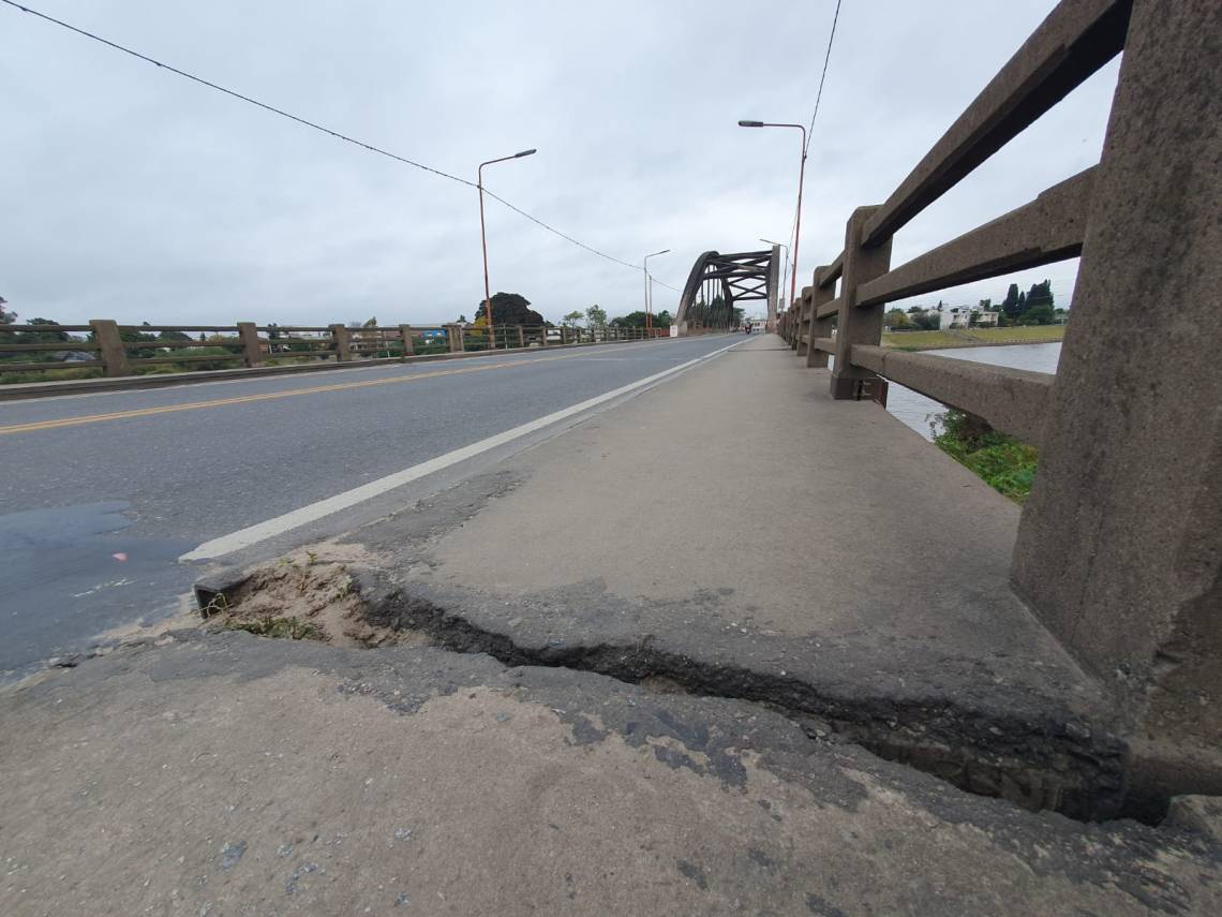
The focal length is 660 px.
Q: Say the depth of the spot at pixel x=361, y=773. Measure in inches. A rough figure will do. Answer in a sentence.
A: Looking through the camera, the spot at pixel x=361, y=773 is about 36in away.
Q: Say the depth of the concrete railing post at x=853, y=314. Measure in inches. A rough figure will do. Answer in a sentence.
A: Looking through the camera, the concrete railing post at x=853, y=314 is about 128in away.
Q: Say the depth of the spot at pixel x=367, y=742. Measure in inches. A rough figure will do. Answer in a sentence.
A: Looking through the camera, the spot at pixel x=367, y=742 is about 37in away.
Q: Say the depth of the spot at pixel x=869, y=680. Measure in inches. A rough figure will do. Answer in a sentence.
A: Looking through the camera, the spot at pixel x=869, y=680 is about 40in away.
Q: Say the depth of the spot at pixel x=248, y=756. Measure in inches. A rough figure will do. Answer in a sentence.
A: Looking through the camera, the spot at pixel x=248, y=756 is about 37in away.
